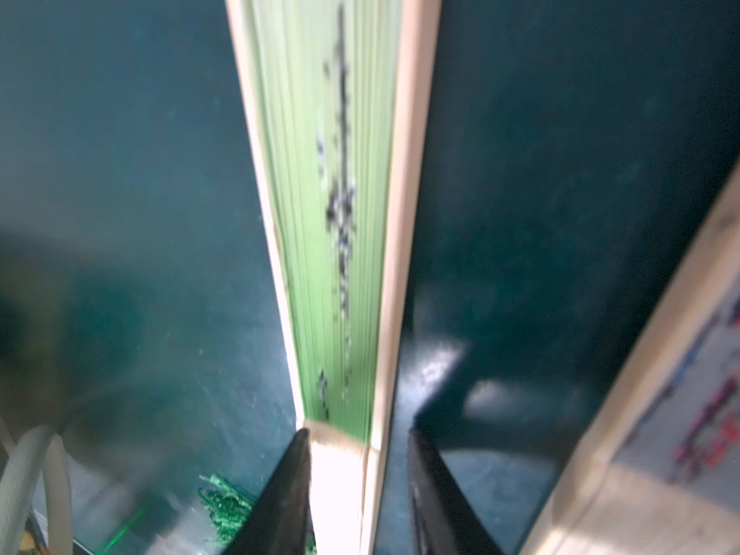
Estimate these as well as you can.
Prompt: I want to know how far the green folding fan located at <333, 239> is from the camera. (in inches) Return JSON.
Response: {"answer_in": 2.8}

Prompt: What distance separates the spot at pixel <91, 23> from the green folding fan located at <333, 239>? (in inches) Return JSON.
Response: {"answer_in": 3.4}

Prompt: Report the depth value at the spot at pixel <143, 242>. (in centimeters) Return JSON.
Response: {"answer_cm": 10.2}

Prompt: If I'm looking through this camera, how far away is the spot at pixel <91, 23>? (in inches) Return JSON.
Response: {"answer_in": 3.0}

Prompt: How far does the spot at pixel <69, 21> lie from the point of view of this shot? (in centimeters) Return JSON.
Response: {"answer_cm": 7.9}

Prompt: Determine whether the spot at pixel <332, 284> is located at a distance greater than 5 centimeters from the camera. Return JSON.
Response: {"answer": true}

